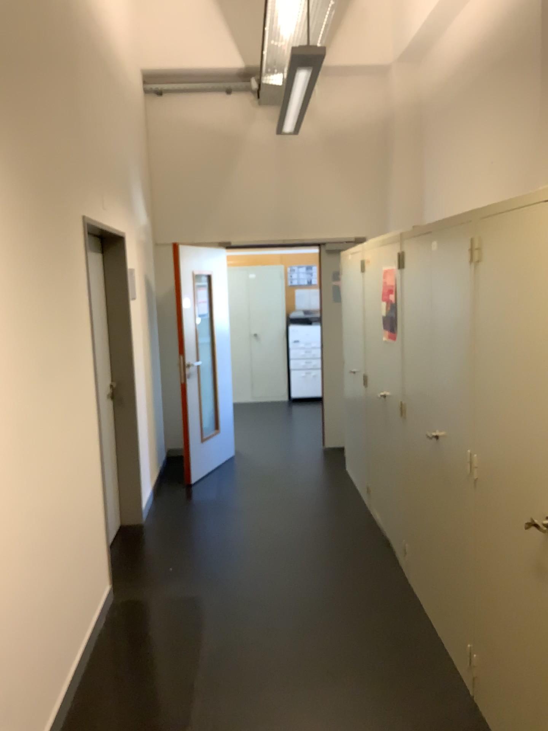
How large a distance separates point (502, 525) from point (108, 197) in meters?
2.82

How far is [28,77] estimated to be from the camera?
229 centimetres

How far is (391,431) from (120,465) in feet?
6.07

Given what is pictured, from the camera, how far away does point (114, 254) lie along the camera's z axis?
4.13 metres

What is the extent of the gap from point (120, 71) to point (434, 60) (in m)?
2.51

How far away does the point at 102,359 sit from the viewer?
3826 millimetres

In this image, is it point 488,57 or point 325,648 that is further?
point 488,57

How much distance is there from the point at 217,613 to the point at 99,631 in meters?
0.57

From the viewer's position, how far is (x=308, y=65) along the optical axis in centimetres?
361

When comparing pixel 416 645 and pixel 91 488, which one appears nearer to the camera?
pixel 416 645

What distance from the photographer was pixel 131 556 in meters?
3.78

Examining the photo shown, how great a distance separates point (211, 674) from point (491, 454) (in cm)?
154

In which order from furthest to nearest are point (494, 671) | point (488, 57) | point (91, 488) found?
point (488, 57)
point (91, 488)
point (494, 671)

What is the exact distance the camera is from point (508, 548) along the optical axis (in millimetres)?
1988

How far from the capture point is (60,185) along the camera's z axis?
263 cm

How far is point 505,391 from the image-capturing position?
197cm

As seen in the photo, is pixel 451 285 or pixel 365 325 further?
pixel 365 325

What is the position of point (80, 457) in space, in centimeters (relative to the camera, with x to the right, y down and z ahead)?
(-87, 45, 276)

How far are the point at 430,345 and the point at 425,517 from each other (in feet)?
2.80

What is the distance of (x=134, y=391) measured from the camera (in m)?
4.55

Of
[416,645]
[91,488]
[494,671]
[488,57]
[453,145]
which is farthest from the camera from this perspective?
[453,145]

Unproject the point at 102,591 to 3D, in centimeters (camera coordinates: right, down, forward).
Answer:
(-87, 119, 312)

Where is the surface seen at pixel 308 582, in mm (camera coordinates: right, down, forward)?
(196, 1243, 3379)
